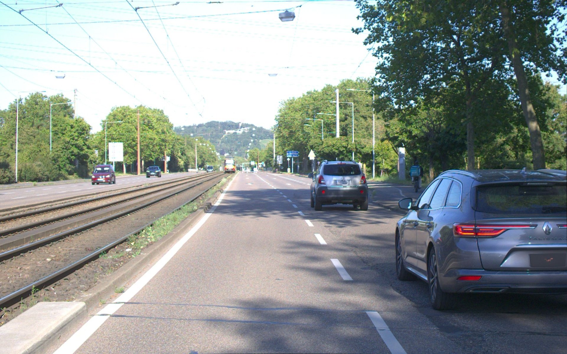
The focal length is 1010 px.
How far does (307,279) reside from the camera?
13.9m

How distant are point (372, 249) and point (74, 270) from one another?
5.81 metres

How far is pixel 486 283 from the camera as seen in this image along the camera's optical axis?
29.1ft

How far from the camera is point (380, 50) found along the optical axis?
142 feet

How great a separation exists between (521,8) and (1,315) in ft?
88.3

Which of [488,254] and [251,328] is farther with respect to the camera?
[251,328]

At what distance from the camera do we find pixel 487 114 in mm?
38179

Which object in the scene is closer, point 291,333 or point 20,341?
point 20,341

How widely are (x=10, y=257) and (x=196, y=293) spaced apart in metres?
7.31

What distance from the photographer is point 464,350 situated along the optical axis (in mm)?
8535

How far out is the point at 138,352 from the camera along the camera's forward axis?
8291 millimetres

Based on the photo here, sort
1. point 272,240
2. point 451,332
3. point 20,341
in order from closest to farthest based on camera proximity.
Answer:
point 20,341 < point 451,332 < point 272,240

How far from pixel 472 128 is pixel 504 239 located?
121ft

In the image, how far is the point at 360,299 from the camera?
38.6 ft

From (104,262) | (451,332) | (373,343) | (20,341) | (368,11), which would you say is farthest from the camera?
(368,11)

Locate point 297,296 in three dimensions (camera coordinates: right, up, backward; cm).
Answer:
(19, -146, -1213)

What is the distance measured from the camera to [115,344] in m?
8.47

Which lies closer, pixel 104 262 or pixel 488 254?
pixel 488 254

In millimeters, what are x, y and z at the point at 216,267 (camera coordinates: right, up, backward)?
(-987, -1426, -15422)

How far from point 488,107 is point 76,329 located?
102ft

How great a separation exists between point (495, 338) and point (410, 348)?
0.97 meters

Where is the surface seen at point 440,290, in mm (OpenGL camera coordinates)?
(1660, -1213, -10568)

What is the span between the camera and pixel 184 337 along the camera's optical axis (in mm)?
8953
